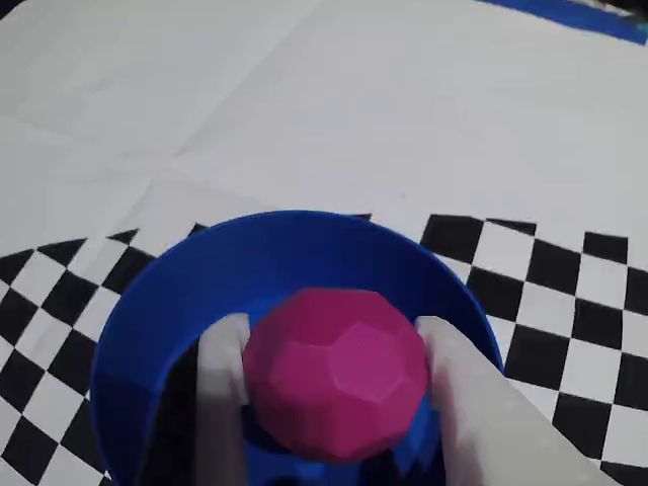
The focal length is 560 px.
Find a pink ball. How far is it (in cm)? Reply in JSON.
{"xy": [336, 363], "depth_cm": 9.5}
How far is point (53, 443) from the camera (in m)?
0.142
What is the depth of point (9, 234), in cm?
19.8
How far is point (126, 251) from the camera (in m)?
0.193
